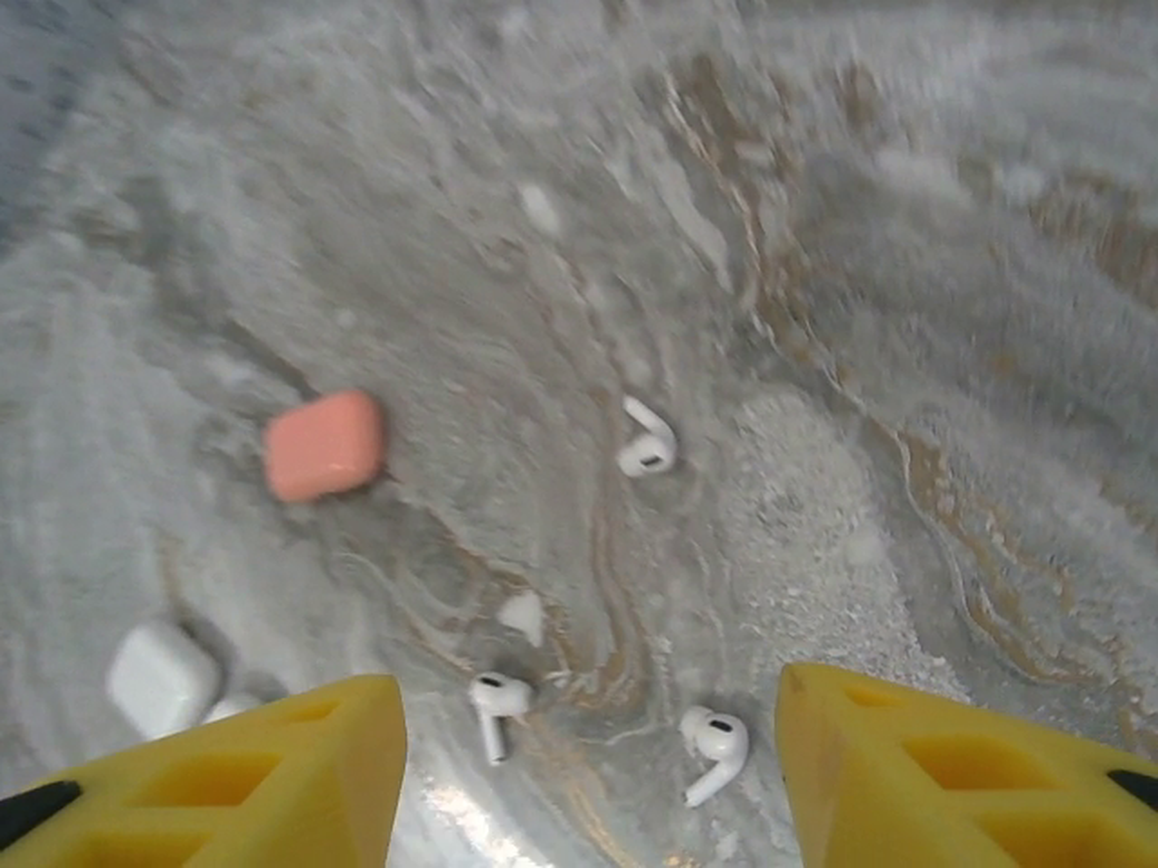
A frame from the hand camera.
true width of the orange case:
6 centimeters
the orange case camera range:
31 centimeters
